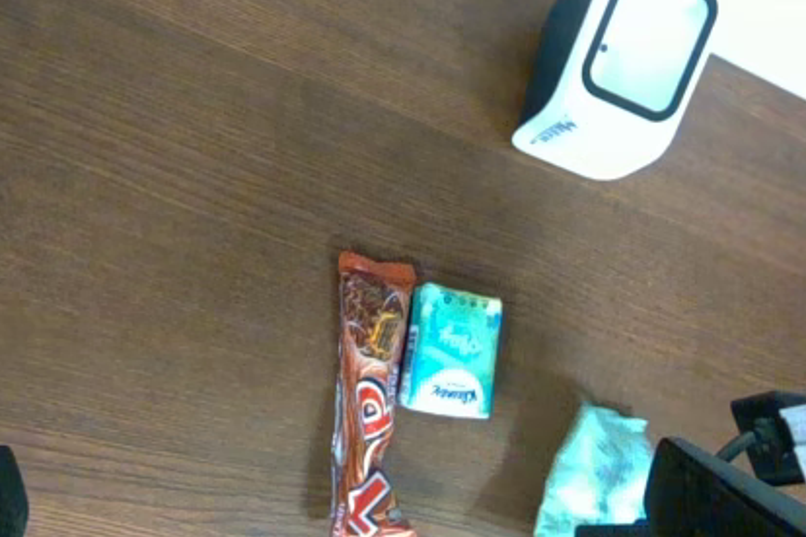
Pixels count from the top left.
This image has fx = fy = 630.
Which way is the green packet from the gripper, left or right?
right
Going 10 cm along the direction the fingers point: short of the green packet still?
yes
